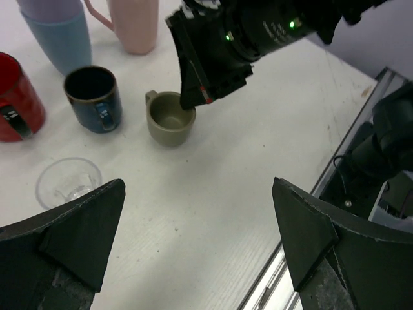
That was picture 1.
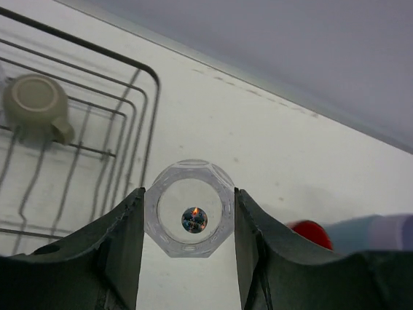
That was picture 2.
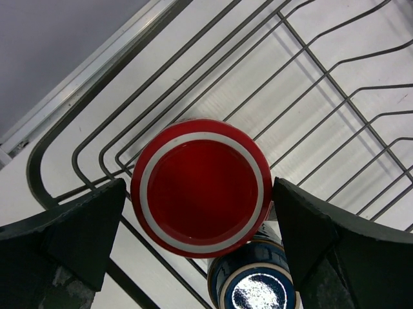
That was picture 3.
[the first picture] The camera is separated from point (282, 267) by 317 millimetres.
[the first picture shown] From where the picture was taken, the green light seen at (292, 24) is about 182 millimetres away.
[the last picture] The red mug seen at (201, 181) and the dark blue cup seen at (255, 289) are 75 millimetres apart.
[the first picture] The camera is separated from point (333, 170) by 399 millimetres.
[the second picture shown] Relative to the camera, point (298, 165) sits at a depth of 536 millimetres.
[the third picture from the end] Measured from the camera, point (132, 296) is 279 millimetres away.
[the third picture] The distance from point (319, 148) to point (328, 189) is 44 millimetres.
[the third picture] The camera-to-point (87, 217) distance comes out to 107 millimetres.
